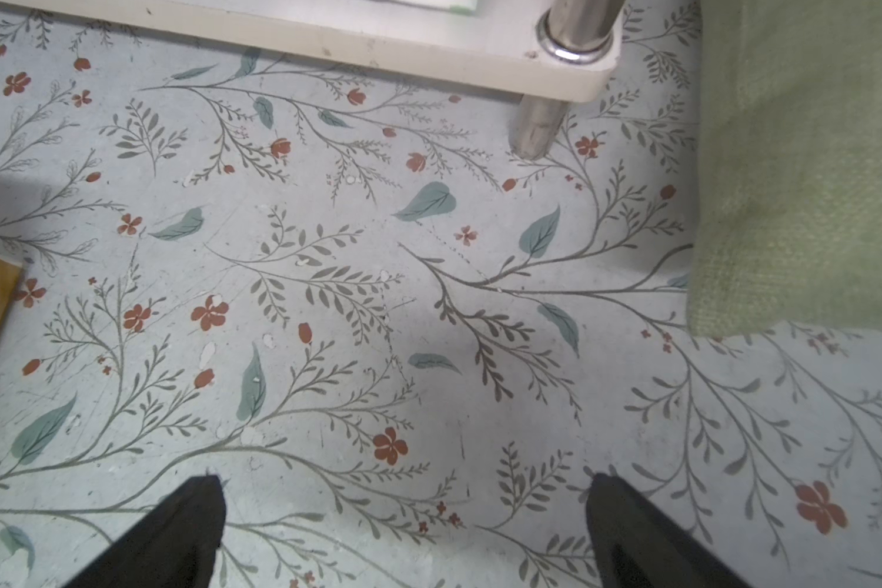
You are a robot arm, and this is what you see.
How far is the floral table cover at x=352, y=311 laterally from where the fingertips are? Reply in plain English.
About 2.7 cm to the left, I think.
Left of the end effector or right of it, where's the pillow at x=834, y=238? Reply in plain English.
My answer: right.
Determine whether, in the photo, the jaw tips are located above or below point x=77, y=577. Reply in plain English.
In the photo, the jaw tips are above point x=77, y=577.
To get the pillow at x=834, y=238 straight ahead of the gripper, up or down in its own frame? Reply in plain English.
The gripper should go up.
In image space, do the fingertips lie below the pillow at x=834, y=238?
Yes.
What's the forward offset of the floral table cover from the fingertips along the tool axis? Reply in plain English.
10.6 cm or so.
